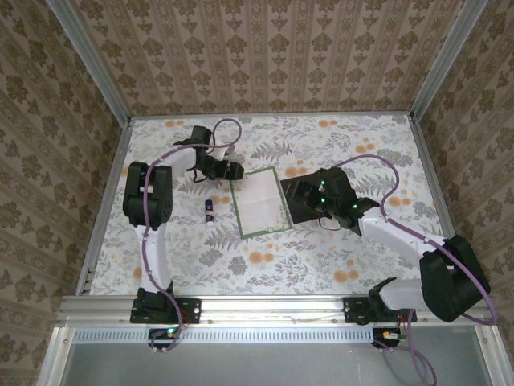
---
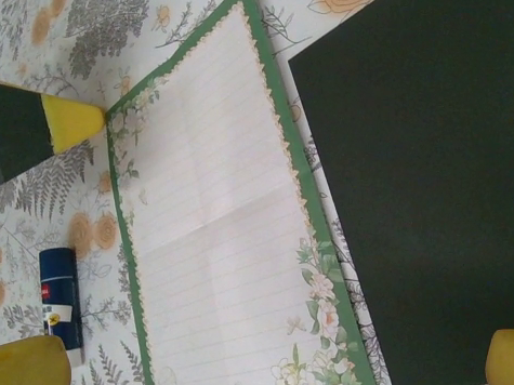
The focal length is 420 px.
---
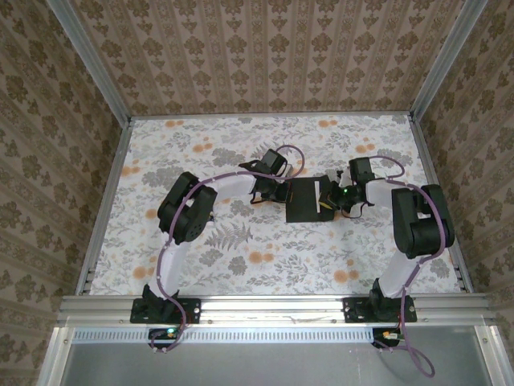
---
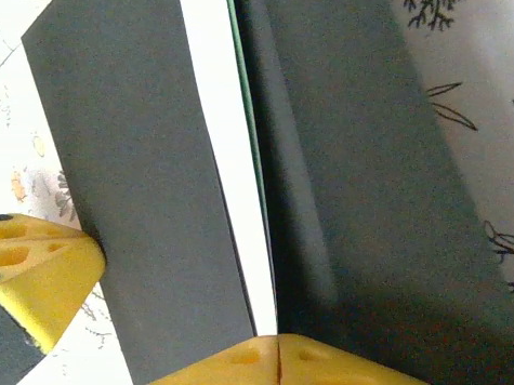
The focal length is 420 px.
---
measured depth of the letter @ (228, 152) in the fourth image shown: 99 mm
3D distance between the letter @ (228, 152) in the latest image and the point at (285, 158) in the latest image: 17 mm
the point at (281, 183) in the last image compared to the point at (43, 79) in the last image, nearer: The point at (281, 183) in the last image
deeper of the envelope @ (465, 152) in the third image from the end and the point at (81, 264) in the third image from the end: The point at (81, 264) in the third image from the end
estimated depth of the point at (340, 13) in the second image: 215 mm
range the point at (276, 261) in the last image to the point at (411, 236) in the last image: 34 mm
